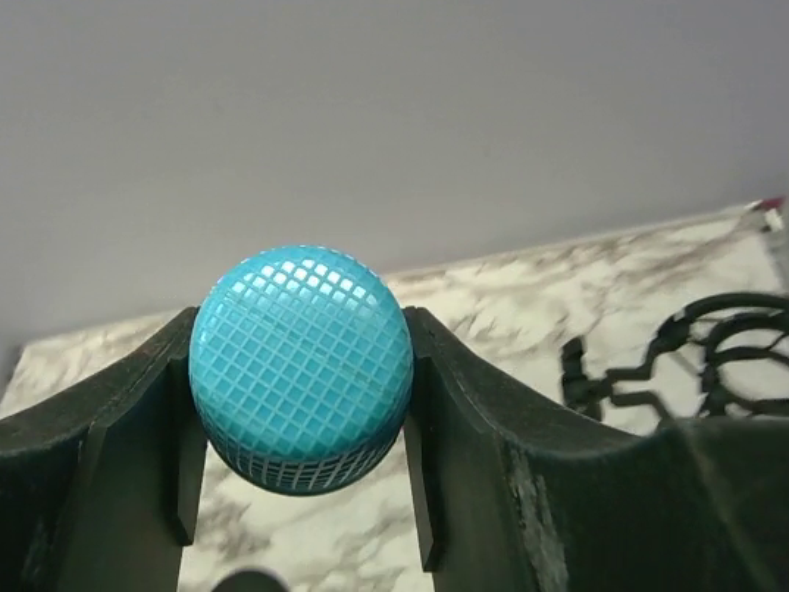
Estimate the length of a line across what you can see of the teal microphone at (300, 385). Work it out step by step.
Real size ≈ 4.2 cm
Endpoints: (300, 246), (300, 494)
Apparent size = 494 − 246 = 248 px
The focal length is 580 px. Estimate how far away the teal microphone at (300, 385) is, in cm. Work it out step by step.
Depth = focal length × real size / apparent size = 580 × 4.2 / 248 = 9.8 cm
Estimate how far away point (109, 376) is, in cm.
9.5
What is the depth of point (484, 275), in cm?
72.7
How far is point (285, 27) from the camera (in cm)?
51.6
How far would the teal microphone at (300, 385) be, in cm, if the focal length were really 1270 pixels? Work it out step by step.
Depth = focal length × real size / apparent size = 1270 × 4.2 / 248 = 21.5 cm
